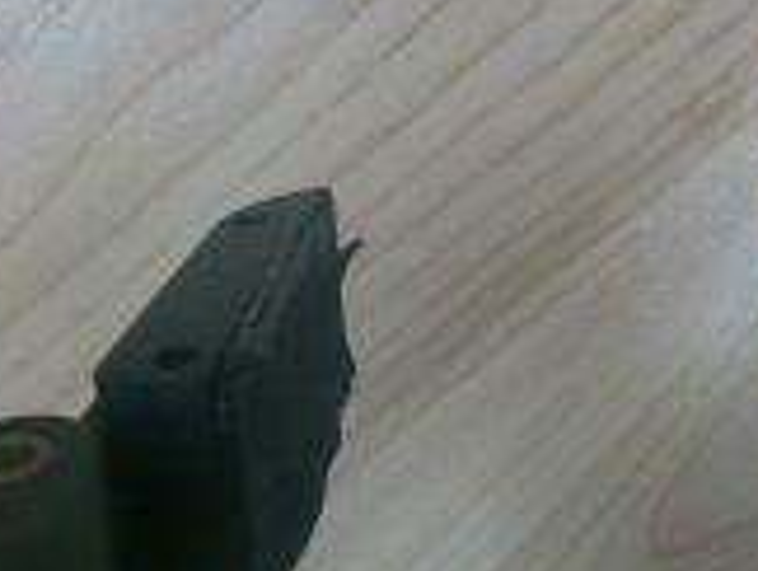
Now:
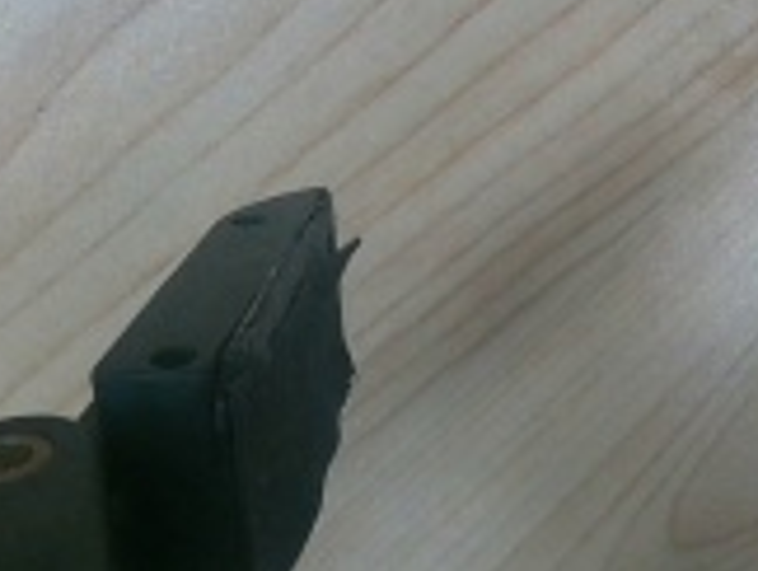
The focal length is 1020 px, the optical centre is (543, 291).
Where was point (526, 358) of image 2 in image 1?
[517, 378]
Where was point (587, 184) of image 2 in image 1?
[571, 220]
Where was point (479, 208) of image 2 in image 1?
[474, 242]
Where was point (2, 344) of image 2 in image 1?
[41, 368]
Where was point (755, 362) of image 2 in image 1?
[727, 381]
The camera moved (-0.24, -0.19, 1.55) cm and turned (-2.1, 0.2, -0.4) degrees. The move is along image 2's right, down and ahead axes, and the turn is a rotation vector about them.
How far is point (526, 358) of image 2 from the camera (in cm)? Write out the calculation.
In image 1: (517, 378)
Lens distortion: small
With the camera's turn undone = (517, 378) rotated by (2.1, -0.2, 0.4) degrees = (513, 340)
Disparity in y = 340 − 358 = -18 px
Pixels from centre = 340 − 291 = 49 px
Depth = (focal length × move down − pixels from centre × move ahead) / disparity = (1020 × (-0.19) − 49 × 1.55) / (-18) = (-193.8 − 75.95) / (-18) = -269.75 / (-18) = 15.0 cm
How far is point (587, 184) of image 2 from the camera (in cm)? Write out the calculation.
In image 1: (571, 220)
Lens distortion: small
With the camera's turn undone = (571, 220) rotated by (2.1, -0.2, 0.4) degrees = (568, 183)
Disparity in x = 568 − 587 = -19 px
Pixels from centre = 568 − 543 = 25 px
Depth = (focal length × move right − pixels from centre × move ahead) / disparity = (1020 × (-0.24) − 25 × 1.55) / (-19) = (-244.8 − 38.75) / (-19) = -283.55 / (-19) = 14.9 cm
